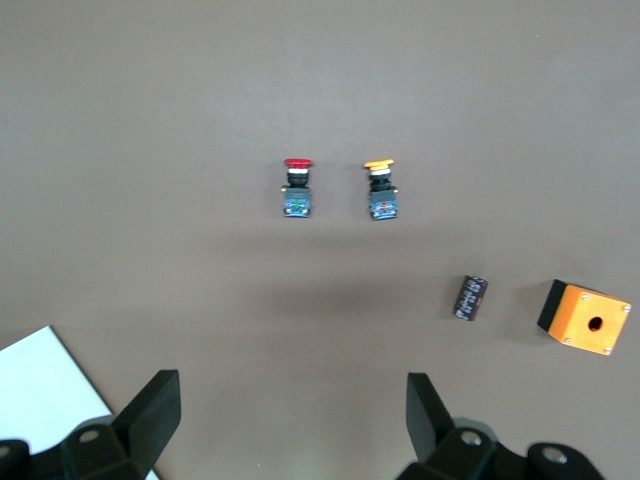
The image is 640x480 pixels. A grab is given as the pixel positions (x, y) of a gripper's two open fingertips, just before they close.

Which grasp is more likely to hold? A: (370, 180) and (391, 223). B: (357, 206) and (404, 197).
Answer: B

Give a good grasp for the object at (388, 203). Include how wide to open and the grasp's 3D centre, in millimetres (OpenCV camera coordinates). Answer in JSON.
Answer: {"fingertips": [[360, 193], [401, 187]], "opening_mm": 58, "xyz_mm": [81, -72, 541]}

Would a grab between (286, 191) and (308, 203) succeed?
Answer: No

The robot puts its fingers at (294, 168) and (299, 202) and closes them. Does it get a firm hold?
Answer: No

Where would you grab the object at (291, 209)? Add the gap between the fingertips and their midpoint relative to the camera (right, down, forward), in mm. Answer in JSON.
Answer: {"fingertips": [[276, 187], [317, 189]], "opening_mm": 58, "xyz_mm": [-36, -74, 541]}

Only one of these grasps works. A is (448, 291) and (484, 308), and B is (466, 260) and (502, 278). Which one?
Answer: A

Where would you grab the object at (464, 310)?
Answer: [[456, 318], [482, 274]]

